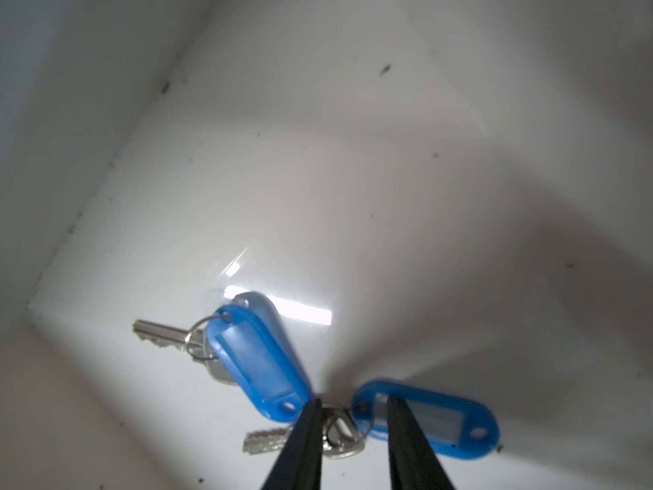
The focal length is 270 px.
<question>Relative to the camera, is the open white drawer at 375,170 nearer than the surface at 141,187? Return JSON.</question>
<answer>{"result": true}</answer>
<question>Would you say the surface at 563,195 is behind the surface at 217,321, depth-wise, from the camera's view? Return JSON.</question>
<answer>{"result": false}</answer>
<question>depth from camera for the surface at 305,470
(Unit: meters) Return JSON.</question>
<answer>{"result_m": 0.066}</answer>
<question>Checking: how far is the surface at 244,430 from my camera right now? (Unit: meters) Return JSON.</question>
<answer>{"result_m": 0.114}</answer>
